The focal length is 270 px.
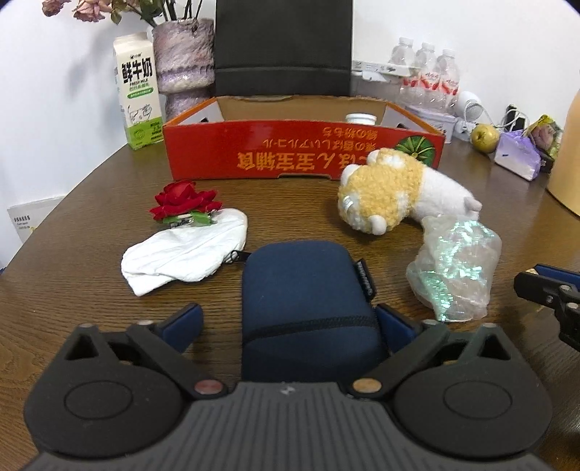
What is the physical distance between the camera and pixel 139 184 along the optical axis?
12.19 inches

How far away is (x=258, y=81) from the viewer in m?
0.434

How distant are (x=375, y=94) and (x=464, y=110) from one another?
247 mm

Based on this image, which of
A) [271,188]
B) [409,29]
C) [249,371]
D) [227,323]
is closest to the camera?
[249,371]

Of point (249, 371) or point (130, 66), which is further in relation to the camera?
point (130, 66)

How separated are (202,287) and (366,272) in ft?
0.350

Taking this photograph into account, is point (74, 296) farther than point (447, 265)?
Yes

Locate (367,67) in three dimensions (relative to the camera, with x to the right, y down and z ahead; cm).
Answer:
(15.3, -33.5, 42.5)

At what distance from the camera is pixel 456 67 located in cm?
46.8

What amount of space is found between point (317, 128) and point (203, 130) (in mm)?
122

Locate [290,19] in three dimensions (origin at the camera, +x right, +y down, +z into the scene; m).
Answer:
(0.004, -0.398, 0.362)

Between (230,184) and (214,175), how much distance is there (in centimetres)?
2.5

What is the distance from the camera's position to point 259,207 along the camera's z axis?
25.5 cm

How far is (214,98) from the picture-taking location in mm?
428

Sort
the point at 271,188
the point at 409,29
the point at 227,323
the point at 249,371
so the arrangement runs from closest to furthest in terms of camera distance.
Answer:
the point at 249,371 < the point at 227,323 < the point at 271,188 < the point at 409,29

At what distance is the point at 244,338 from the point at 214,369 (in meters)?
0.030

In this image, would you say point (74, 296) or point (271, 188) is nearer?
point (74, 296)

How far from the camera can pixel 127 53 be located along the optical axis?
1.071ft

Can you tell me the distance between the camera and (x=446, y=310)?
0.422 feet

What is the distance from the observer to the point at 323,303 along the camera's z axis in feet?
0.428

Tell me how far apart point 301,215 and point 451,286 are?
0.151m

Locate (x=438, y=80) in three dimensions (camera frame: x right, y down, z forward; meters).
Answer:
(0.352, -0.378, 0.477)

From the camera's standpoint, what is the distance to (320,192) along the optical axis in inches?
10.95
